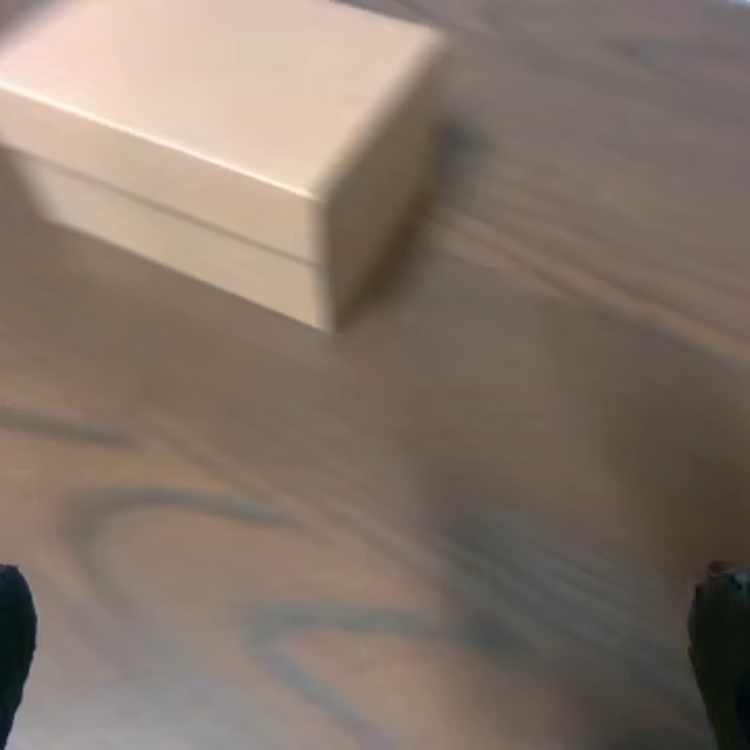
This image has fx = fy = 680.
Q: Right or left: which way to slide the gripper toward the box seen at (211, 126)? Reply in plain English.
A: I'd say left.
Q: Report the depth value at the box seen at (211, 126). Reply in plain English.
A: Looks like 11.7 in.
Q: Say whether I should move up or down, in my camera's view, to point at the box seen at (211, 126). Reply in plain English.
A: Up, in the camera frame.
